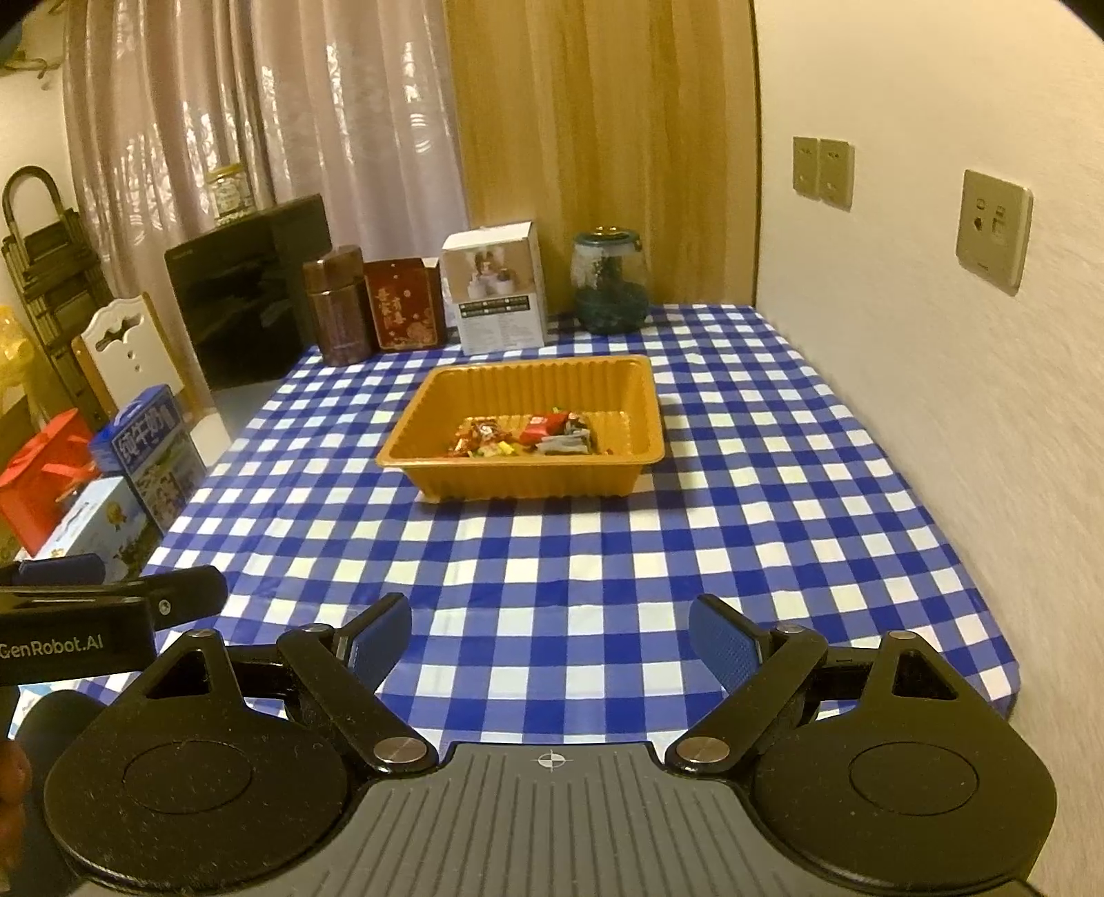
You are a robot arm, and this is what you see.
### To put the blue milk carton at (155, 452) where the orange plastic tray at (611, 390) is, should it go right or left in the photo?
right

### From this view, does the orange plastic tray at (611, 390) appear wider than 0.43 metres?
Nope

